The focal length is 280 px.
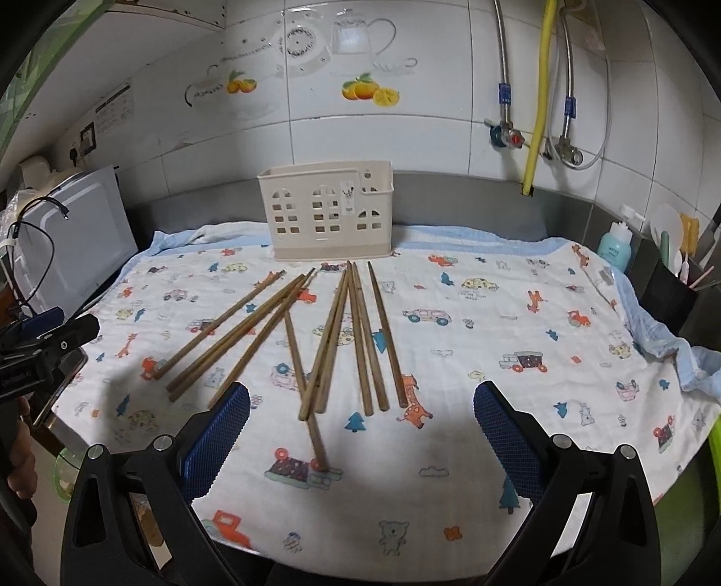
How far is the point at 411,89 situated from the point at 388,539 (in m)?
0.586

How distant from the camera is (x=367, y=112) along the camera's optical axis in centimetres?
40.2

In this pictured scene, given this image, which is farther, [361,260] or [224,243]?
[224,243]

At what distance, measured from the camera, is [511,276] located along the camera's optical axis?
37.8 cm

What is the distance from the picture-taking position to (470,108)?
37.3 centimetres

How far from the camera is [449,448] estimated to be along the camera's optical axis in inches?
7.55

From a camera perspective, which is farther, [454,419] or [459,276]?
[459,276]

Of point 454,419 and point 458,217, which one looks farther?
point 458,217

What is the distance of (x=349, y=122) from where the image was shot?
417mm

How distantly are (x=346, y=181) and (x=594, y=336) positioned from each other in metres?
0.398

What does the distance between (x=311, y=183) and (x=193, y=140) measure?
35.1 centimetres

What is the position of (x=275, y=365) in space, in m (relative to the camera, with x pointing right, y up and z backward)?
(-0.086, -0.060, -0.267)

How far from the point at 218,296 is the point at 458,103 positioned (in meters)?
0.513

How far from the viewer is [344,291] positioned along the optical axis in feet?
1.154

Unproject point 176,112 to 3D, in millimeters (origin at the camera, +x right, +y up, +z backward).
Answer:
(-393, 416, -383)

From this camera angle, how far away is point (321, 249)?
1.378ft

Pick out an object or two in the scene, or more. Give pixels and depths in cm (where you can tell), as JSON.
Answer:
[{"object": "yellow hose", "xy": [541, 100], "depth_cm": 30.8}, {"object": "blue bottle", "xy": [615, 246]}]

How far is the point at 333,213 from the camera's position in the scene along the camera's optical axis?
1.255 ft
